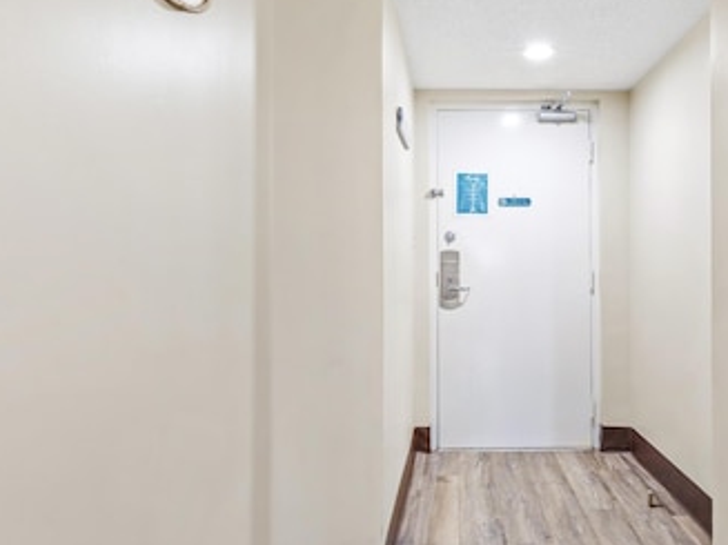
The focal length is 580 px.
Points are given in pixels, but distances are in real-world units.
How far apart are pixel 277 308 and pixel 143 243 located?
0.73 m

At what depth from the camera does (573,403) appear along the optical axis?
3.57 m

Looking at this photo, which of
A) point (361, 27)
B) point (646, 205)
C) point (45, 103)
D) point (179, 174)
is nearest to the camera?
point (45, 103)

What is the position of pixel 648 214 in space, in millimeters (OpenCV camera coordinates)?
(1684, -343, 3160)

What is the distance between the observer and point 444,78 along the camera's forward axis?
3500 millimetres

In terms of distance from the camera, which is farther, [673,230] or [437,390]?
[437,390]

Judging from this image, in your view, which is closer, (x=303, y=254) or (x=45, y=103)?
(x=45, y=103)

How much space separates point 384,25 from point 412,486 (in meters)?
2.29

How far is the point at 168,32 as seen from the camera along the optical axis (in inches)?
49.0

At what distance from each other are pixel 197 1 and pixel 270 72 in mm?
573

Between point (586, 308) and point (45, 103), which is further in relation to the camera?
point (586, 308)

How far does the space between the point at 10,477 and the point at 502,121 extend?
337cm

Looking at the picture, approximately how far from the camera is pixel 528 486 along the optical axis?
3.02 m

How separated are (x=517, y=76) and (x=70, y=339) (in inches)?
121

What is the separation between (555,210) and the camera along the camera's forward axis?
362 centimetres

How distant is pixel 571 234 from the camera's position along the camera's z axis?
3601mm

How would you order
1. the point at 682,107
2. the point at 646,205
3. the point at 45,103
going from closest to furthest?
1. the point at 45,103
2. the point at 682,107
3. the point at 646,205

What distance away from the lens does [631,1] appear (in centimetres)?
234

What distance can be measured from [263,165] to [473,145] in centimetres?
218

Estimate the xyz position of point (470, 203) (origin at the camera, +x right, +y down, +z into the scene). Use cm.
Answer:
(72, -45, 368)

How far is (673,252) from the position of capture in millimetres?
2788

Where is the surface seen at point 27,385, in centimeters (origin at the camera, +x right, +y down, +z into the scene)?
(-43, 15, 86)

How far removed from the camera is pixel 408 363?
3.10 metres
